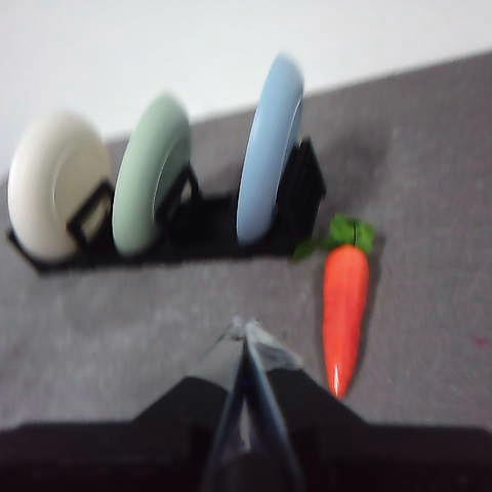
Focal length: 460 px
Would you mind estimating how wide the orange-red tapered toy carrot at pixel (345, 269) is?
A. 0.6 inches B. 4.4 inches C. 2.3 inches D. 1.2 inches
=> D.
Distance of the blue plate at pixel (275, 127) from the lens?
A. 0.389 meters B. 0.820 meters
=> A.
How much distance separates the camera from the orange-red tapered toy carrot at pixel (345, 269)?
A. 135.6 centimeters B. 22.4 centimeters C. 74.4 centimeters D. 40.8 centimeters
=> D.
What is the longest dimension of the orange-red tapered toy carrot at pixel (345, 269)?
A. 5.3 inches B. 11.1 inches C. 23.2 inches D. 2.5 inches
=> A.
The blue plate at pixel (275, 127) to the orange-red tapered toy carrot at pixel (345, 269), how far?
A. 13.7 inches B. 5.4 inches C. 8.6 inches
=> B.
